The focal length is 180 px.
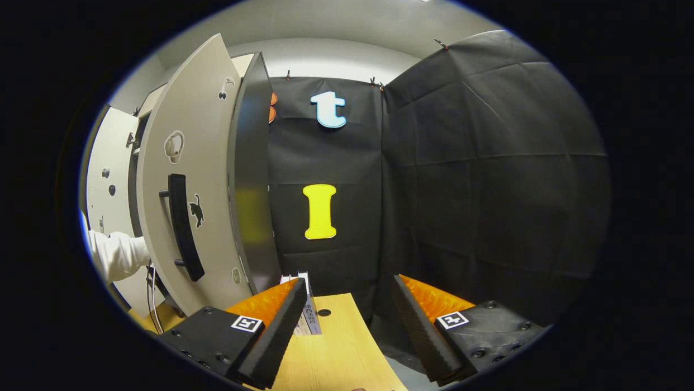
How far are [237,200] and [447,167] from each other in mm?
717

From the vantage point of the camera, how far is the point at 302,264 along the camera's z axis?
925mm

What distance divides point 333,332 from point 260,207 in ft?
1.906

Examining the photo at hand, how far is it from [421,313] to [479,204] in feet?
1.902

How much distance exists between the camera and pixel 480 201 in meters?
0.482

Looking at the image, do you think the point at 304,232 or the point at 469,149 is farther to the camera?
the point at 304,232

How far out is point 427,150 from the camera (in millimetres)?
728

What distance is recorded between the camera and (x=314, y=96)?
922mm

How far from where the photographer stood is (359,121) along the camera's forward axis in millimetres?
1030

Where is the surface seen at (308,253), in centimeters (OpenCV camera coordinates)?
(-21.4, 36.4, 93.8)

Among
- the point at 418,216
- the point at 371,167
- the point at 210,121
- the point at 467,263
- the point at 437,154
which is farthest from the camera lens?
the point at 371,167

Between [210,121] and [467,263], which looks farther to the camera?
[467,263]

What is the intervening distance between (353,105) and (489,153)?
2.879ft

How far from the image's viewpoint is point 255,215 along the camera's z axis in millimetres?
471

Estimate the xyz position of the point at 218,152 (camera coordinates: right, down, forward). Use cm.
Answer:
(-26.5, -10.2, 29.0)

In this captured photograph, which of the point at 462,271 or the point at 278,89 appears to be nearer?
the point at 462,271

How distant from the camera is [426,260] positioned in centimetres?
70.9

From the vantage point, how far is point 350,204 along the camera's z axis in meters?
1.012

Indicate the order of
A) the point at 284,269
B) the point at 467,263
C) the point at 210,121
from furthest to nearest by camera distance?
1. the point at 284,269
2. the point at 467,263
3. the point at 210,121

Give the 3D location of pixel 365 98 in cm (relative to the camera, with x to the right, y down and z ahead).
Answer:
(12.8, -75.3, 105.5)

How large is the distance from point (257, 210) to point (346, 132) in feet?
2.426

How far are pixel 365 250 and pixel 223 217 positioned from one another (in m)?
0.896

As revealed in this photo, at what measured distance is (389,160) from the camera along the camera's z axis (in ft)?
3.355
